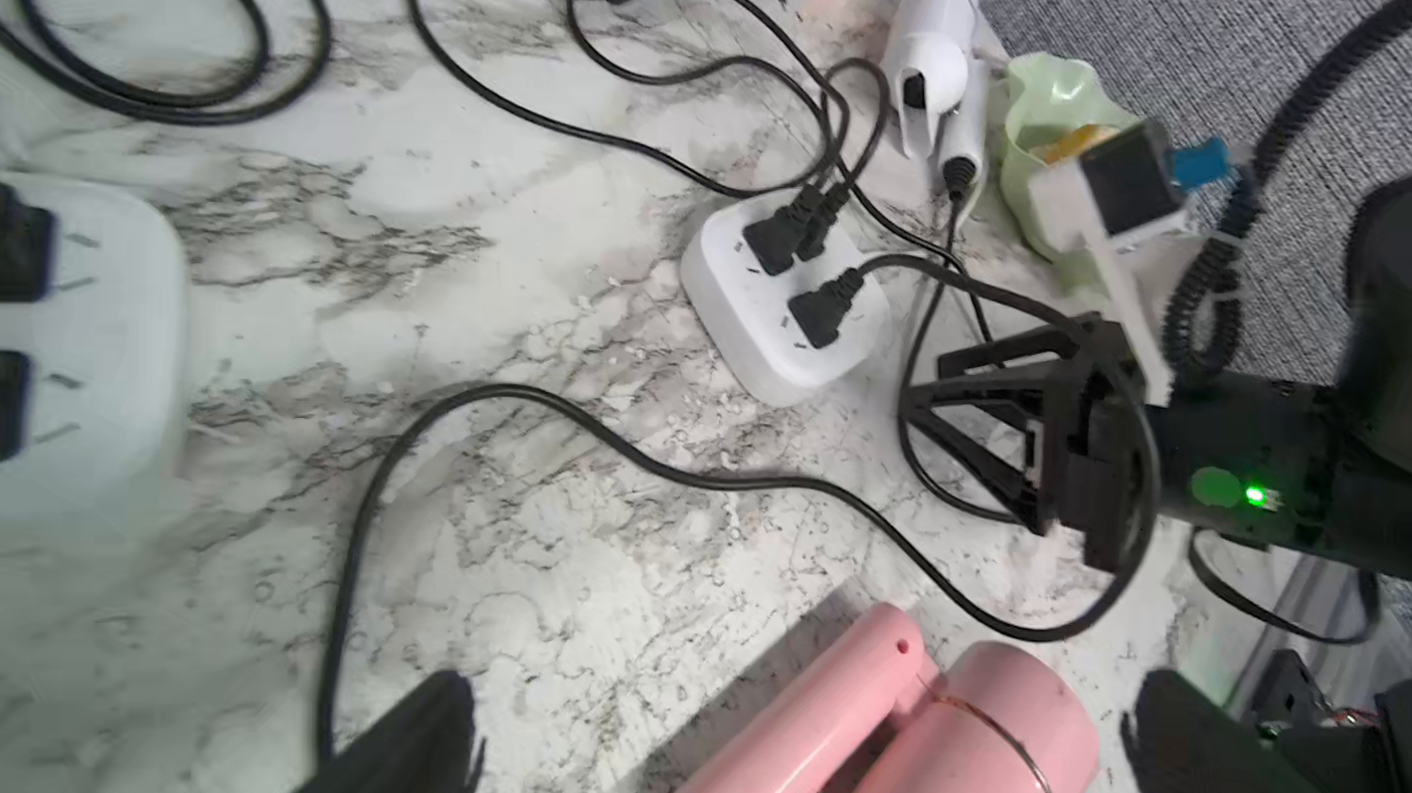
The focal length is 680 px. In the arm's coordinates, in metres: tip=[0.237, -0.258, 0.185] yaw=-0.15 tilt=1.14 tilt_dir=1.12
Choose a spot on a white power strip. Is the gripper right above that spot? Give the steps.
White power strip: at (740, 298)
Where the gripper would land: (503, 755)
Gap right in the image ≈ 0.059 m
Gap up in the image ≈ 0.170 m
Image right, in the arm's axes = (cos(yaw), sin(yaw)) = (cos(-0.15), sin(-0.15)) = (0.989, -0.149)
Image up, in the arm's axes = (-sin(yaw), cos(yaw)) = (0.149, 0.989)
Move = gap right × image right + gap up × image up = 0.059 × (0.989, -0.149) + 0.170 × (0.149, 0.989) = (0.084, 0.159) m
Target = tip + move = (0.237, -0.258) + (0.084, 0.159) = (0.321, -0.099) m
Distance to move = √(0.084² + 0.159²) = 0.180 m
Lined up (within 0.02 m)? 0.180 ≥ 0.02, so no
